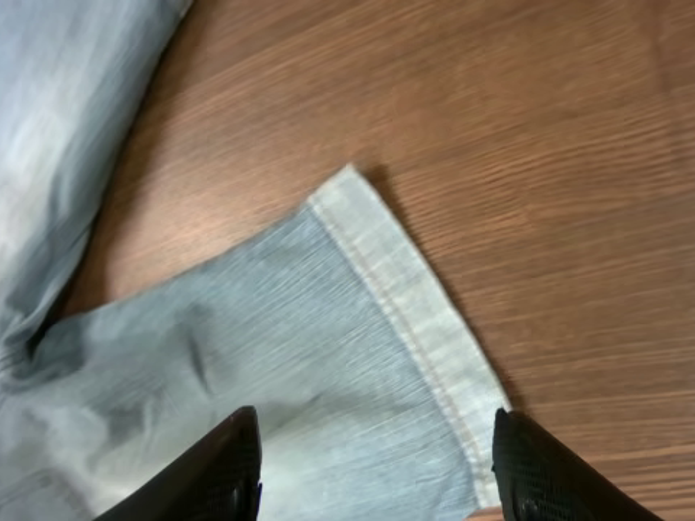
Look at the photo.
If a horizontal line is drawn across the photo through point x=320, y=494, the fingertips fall above it.
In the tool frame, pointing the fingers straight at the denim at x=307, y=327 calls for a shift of 50 millimetres to the left and 85 millimetres down.
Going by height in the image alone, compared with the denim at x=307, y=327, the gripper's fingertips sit lower.
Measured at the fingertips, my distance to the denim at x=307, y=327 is 197 millimetres.
